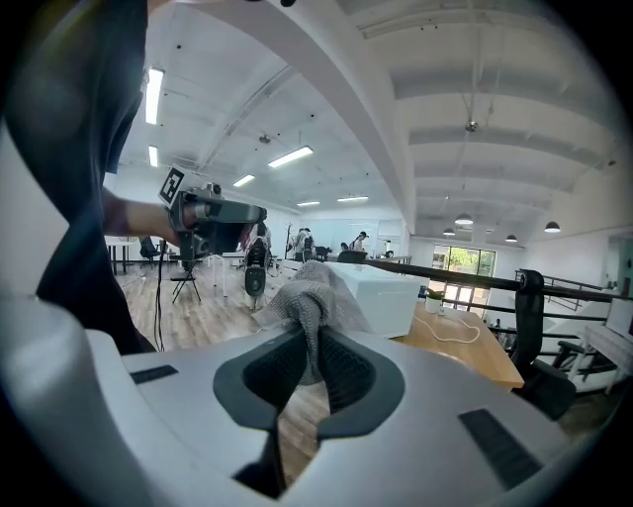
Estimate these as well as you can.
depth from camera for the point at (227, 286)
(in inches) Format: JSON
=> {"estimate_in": 117.2}
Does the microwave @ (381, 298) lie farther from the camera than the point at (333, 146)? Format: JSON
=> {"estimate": false}
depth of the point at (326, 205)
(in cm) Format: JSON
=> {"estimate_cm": 616.9}
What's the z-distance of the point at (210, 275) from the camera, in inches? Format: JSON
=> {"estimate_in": 136.9}
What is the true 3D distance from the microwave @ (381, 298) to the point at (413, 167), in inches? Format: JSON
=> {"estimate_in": 186.5}
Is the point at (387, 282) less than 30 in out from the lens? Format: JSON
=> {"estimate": true}
